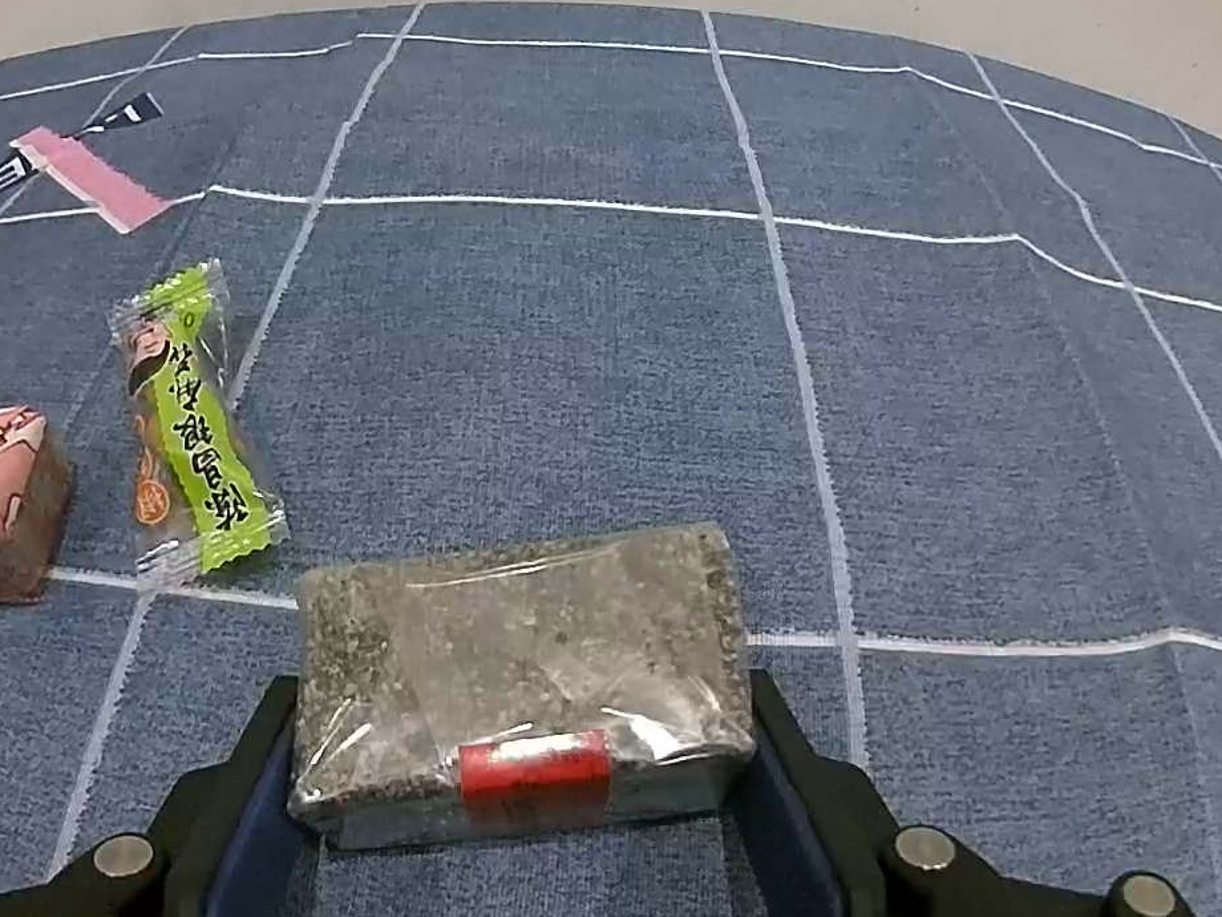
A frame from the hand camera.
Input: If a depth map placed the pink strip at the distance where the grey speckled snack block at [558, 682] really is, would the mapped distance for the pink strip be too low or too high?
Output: too low
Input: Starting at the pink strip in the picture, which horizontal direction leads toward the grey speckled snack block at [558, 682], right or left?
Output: right
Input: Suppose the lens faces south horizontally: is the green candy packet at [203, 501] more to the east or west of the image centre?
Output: east
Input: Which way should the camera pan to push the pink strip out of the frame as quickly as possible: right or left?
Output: right
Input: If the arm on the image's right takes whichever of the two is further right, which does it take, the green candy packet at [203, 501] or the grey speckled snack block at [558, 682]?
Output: the grey speckled snack block
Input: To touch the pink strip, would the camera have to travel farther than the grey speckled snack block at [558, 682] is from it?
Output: yes
